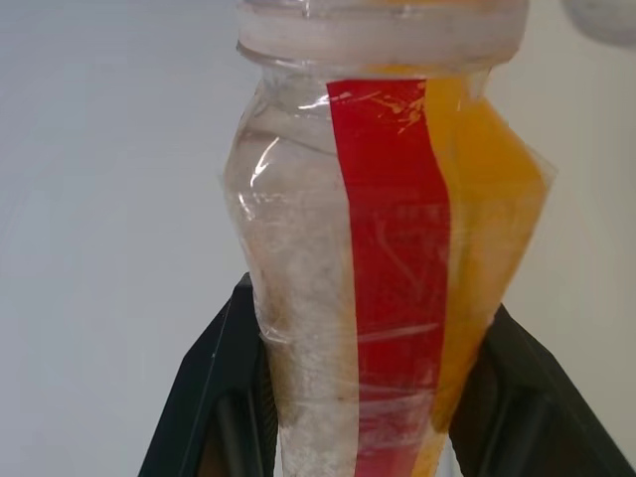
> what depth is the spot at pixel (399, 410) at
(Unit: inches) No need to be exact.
Around 3 inches
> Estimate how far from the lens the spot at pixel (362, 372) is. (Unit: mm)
Around 63 millimeters
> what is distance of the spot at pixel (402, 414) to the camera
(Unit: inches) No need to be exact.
Around 3 inches
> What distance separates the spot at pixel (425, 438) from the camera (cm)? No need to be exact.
Around 7 centimeters
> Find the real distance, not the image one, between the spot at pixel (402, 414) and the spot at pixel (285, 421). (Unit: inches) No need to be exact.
Around 1 inch
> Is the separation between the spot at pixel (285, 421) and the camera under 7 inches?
Yes
